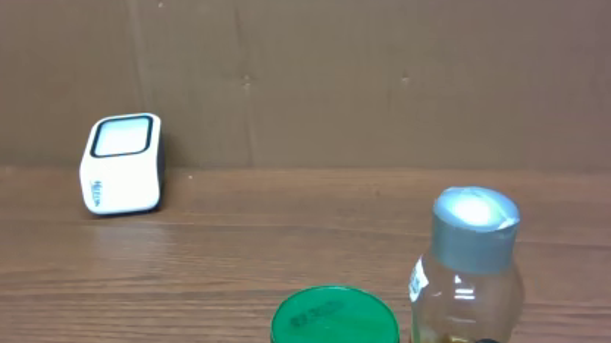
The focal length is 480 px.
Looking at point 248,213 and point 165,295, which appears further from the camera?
point 248,213

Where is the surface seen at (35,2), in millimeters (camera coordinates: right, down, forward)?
(-360, -228, 598)

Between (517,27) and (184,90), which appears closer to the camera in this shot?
(517,27)

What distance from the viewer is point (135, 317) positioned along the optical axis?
1.220ft

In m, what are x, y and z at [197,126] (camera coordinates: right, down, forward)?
(-0.147, -0.061, 0.635)

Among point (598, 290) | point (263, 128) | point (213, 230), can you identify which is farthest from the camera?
point (263, 128)

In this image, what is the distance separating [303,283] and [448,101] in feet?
0.966

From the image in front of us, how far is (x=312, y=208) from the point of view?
534mm

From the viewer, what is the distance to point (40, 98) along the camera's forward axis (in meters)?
0.659

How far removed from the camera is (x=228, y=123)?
627mm

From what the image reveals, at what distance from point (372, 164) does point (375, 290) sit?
25.1 centimetres

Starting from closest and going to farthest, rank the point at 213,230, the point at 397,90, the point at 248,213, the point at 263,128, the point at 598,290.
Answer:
the point at 598,290
the point at 213,230
the point at 248,213
the point at 397,90
the point at 263,128

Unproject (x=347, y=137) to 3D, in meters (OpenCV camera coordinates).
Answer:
(0.050, -0.043, 0.613)

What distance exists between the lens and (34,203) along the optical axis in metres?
0.573

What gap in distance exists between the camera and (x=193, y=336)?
13.85 inches

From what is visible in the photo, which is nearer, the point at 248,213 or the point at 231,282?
the point at 231,282

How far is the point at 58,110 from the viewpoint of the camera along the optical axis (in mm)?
661

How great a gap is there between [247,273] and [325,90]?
0.265 m

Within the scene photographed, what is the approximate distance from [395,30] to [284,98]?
15.1cm

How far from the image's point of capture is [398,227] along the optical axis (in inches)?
19.24

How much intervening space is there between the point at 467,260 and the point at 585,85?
444 millimetres

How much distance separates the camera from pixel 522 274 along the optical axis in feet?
1.365

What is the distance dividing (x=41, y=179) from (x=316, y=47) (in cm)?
42.8
